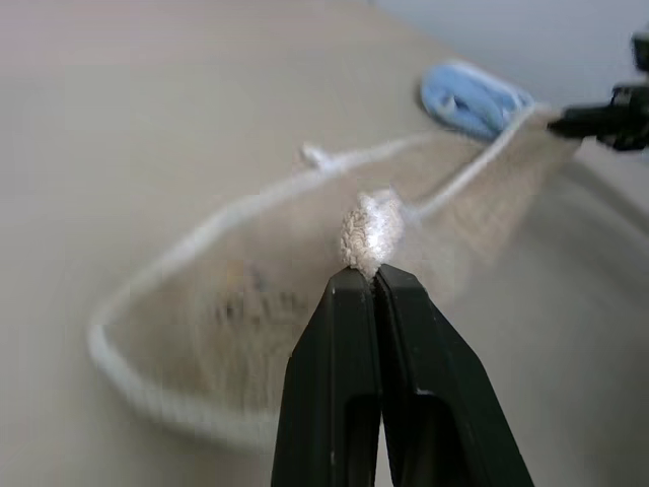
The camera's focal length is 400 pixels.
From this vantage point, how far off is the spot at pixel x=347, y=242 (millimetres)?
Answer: 99 millimetres, roughly.
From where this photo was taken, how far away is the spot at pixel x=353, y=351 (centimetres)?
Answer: The spot at pixel x=353, y=351 sits about 6 centimetres away.
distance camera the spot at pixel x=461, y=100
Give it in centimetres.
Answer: It's about 41 centimetres away.
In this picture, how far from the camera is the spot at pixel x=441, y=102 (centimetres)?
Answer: Depth: 40 centimetres.
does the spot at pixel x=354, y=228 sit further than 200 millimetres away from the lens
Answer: no
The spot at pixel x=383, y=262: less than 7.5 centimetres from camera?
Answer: no
